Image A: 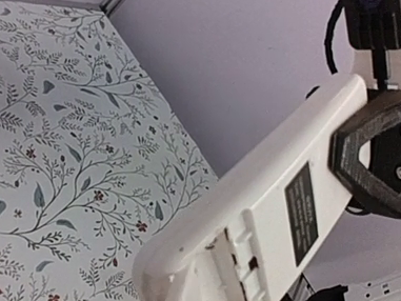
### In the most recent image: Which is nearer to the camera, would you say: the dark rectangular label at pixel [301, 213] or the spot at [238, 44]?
The dark rectangular label at pixel [301, 213]

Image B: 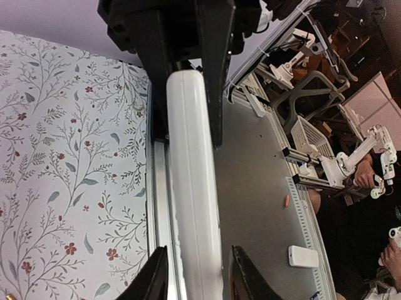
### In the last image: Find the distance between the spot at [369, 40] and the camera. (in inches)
112.2 inches

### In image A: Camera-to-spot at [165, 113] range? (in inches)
28.0 inches

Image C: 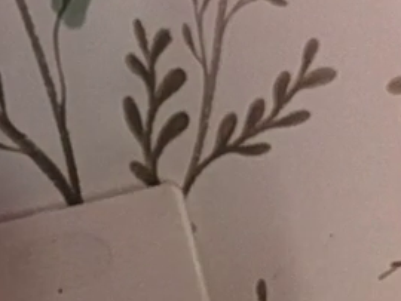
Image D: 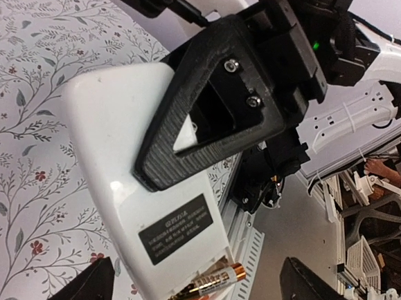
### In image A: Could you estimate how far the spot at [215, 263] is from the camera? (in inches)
3.7 inches

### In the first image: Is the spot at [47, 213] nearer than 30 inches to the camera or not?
Yes

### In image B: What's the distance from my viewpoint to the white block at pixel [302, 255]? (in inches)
18.4 inches

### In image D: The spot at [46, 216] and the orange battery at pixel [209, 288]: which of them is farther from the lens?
The spot at [46, 216]

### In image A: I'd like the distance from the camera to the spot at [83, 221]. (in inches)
16.5 inches

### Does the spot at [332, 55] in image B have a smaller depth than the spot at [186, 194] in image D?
No

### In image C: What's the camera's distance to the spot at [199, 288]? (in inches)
3.7 inches

